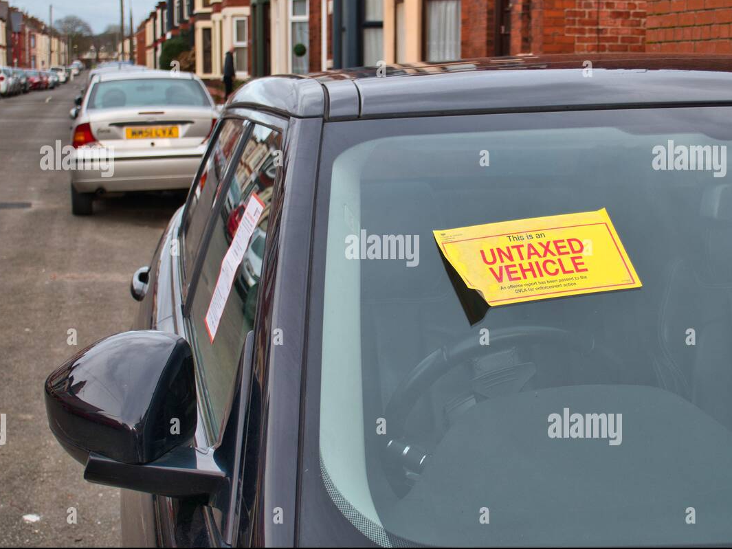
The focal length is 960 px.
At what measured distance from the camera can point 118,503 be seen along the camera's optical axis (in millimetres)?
3987

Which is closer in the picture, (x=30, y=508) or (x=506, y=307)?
(x=506, y=307)

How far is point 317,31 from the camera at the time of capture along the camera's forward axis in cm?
2768

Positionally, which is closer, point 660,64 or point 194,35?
point 660,64

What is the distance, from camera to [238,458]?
1457 millimetres

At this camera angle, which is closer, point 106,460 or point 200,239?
point 106,460

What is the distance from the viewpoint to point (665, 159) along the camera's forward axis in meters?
1.85

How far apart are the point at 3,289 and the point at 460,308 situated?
675 cm

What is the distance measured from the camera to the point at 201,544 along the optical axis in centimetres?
146

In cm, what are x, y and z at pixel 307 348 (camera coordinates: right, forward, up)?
(-9, 150, -12)

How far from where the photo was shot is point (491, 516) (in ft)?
4.71

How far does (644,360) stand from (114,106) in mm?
10207

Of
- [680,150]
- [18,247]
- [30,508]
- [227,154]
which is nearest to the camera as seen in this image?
[680,150]

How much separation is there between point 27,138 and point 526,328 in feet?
71.4

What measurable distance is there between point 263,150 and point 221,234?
0.36 meters

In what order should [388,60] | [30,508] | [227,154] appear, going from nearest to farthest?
[227,154] < [30,508] < [388,60]

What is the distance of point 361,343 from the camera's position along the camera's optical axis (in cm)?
162

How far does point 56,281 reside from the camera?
26.4ft

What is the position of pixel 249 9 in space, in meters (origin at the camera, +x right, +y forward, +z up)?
(-4.35, 36.11, 9.92)

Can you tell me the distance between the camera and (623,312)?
1.79 m

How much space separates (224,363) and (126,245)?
8030 mm

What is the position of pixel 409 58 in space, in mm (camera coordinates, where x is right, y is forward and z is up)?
(740, 16388, 3694)
